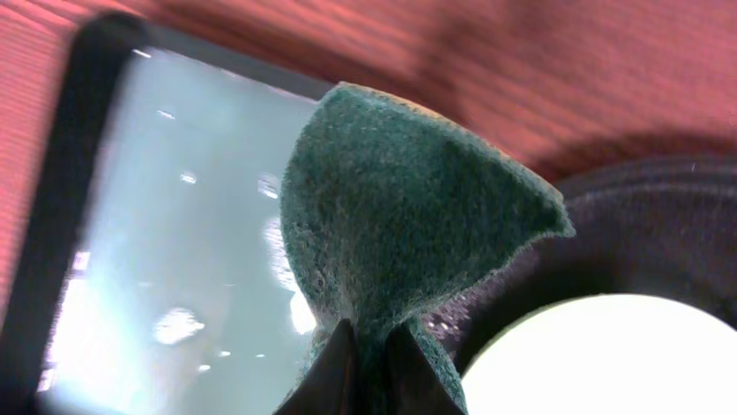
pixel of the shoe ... not in this picture
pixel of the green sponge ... (x=402, y=219)
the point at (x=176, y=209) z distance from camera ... 22 cm
